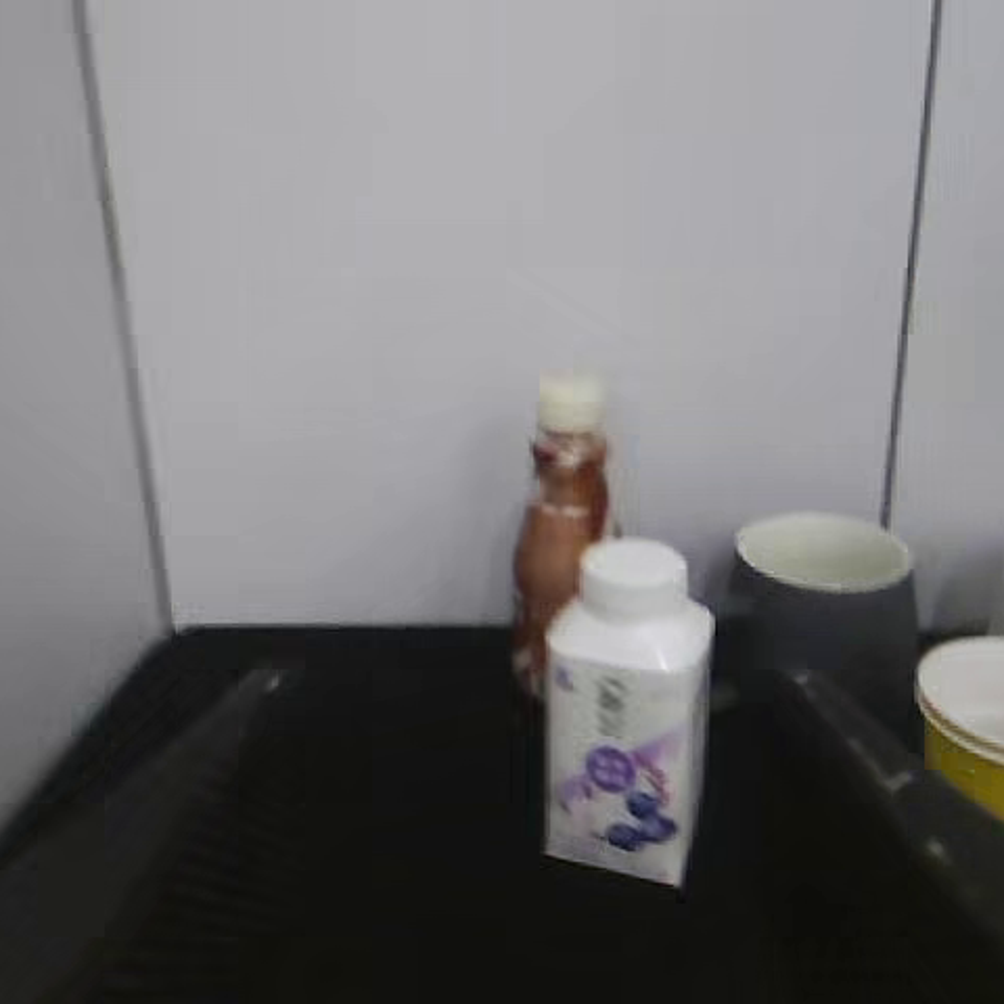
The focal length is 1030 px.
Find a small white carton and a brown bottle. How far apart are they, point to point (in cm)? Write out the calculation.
Small white carton: pixel (626, 714), depth ≈ 38.6 cm
Brown bottle: pixel (563, 530), depth ≈ 51.0 cm
Gap in the image plane ≈ 6.4 cm
Depth gap = 51.0 - 38.6 = 12.4 cm
Straight-line distance = sqrt(gap in the image plane^2 + depth gap^2) = sqrt(6.4^2 + 12.4^2) = 14.0 cm
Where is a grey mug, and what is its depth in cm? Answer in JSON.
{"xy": [820, 597], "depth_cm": 48.3}
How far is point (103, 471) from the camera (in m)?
0.549
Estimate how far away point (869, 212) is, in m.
0.539
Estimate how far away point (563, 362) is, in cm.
57.5
